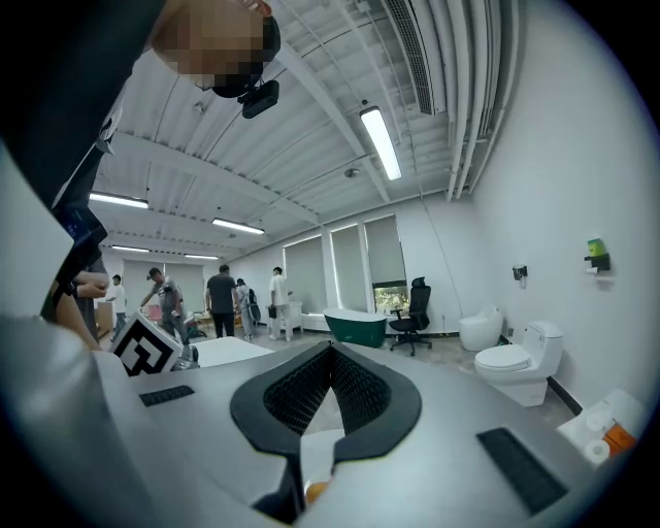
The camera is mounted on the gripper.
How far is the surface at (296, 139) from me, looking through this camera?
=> The surface at (296, 139) sits about 154.0 cm away.
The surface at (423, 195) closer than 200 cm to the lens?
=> no
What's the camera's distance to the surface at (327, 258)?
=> 382.5 cm or so.
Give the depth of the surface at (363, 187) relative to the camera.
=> I'd say 265.4 cm.
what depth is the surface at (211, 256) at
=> Close to 479.6 cm.
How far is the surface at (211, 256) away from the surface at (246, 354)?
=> I'd say 496.2 cm.
